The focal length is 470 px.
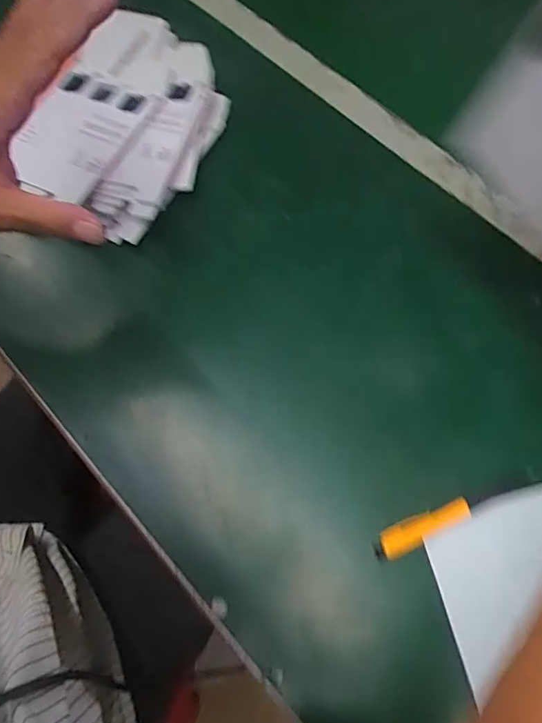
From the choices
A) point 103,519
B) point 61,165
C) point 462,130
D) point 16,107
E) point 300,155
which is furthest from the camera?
point 103,519

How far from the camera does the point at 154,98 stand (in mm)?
450

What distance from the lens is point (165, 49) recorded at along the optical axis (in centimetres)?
49.4

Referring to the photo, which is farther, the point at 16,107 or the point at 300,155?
the point at 300,155

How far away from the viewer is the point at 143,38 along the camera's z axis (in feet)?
1.62

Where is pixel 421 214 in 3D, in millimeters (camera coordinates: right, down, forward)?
(134, -130, 420)

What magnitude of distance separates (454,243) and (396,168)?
0.307 ft

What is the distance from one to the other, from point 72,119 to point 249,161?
0.537 feet

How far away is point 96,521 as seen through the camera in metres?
0.66

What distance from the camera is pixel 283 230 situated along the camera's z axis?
437 mm

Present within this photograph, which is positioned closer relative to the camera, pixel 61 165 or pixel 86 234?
pixel 86 234

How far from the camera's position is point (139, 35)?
49.5 centimetres

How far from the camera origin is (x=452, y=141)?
314 millimetres

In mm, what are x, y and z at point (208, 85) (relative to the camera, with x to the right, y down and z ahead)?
(-62, -278, 487)

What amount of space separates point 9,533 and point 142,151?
0.36m

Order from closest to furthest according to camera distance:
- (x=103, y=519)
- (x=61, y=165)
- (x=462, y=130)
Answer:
1. (x=462, y=130)
2. (x=61, y=165)
3. (x=103, y=519)

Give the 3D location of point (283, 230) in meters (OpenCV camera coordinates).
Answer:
(0.012, -0.120, 0.437)

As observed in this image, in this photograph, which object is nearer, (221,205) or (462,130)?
(462,130)

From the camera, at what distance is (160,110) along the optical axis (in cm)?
45.1

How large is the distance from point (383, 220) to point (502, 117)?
0.445 ft

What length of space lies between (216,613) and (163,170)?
366 mm

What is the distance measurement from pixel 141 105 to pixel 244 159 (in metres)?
0.10

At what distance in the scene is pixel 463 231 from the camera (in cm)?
41.7
